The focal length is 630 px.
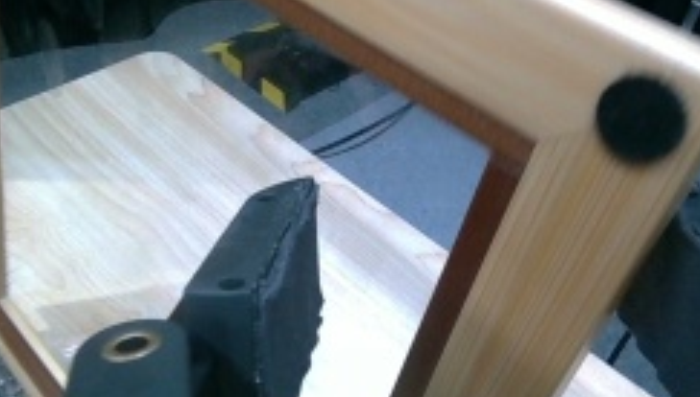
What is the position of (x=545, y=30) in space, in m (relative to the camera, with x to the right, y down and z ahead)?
(0.021, -0.018, 0.065)

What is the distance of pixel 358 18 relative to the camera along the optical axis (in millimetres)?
83

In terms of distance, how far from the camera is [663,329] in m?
0.080

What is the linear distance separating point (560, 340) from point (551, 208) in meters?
0.018

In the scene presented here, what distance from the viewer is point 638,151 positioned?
0.207 feet

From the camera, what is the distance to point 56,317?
10.65 inches

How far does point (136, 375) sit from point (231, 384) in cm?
1.3

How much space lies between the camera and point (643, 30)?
60mm

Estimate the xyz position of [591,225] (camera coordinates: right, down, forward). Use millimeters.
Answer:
(28, 3, 69)

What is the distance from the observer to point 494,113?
0.240 feet

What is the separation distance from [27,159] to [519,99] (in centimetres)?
21.9

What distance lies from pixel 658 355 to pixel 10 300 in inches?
10.81

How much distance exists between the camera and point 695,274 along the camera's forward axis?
0.072 meters

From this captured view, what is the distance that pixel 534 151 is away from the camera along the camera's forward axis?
0.071m

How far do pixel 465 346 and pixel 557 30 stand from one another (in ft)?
0.168

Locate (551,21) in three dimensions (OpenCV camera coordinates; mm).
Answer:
(22, -19, 65)

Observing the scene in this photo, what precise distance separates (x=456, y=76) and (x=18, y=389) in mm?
256

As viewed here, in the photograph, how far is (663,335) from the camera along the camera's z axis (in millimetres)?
80
